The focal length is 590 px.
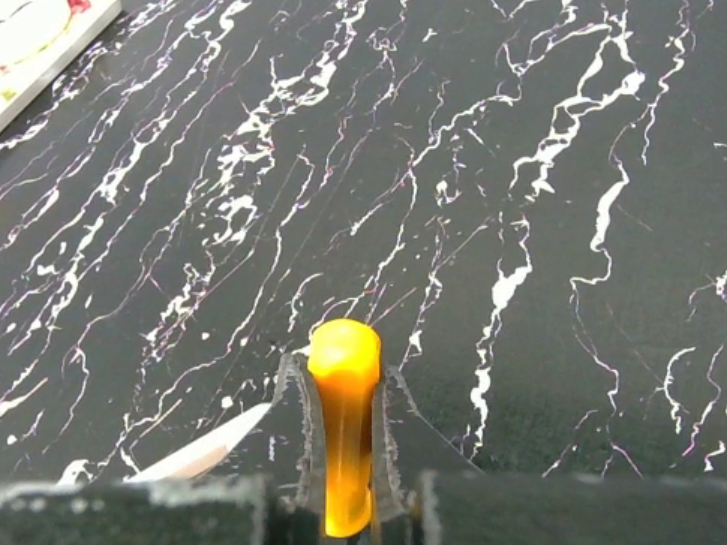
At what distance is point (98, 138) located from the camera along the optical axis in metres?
0.505

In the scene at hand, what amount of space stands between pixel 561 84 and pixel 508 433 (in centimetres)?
23.4

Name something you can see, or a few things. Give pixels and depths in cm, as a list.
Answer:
- orange battery [344, 366]: 12.1 cm

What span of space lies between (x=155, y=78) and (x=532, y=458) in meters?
0.469

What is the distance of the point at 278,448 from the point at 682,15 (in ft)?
1.347

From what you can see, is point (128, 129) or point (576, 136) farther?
point (128, 129)

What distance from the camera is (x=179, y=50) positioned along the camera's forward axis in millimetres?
560

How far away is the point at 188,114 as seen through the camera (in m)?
0.484

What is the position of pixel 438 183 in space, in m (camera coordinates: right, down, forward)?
(0.044, -0.053, 0.353)

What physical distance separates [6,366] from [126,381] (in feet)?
0.323

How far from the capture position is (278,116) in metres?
0.445

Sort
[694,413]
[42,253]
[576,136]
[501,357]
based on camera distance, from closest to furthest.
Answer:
[694,413] → [501,357] → [576,136] → [42,253]

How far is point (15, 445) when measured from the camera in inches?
12.78

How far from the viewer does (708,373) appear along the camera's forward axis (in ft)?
0.788

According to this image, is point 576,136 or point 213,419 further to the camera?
point 576,136

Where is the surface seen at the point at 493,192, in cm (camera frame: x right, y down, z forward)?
(7.4, -4.5, 33.6)

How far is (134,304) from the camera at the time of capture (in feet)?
1.201

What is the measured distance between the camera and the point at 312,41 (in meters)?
0.496
